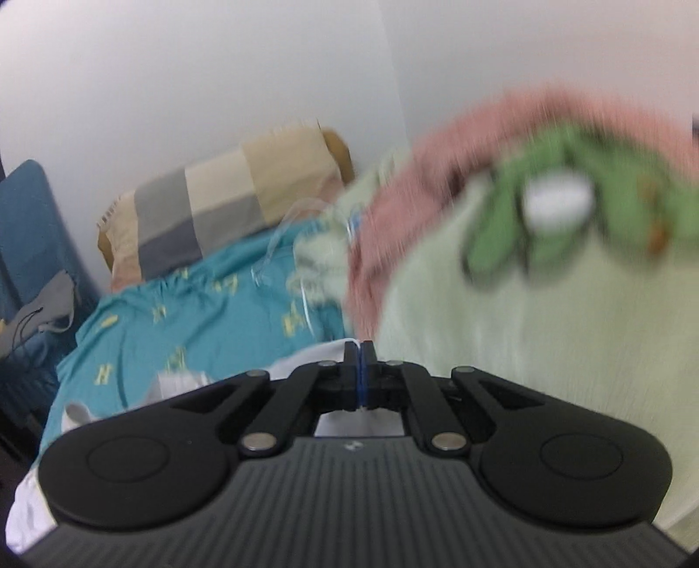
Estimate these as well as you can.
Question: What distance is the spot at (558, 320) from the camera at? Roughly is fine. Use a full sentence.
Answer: From the lens, the spot at (558, 320) is about 0.12 m away.

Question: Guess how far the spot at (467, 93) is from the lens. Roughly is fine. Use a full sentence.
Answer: Seen from the camera, the spot at (467, 93) lies at a depth of 0.72 m.

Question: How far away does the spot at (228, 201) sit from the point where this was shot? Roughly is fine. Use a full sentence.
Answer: The spot at (228, 201) is at a depth of 0.73 m.

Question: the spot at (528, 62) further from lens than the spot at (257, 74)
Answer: nope

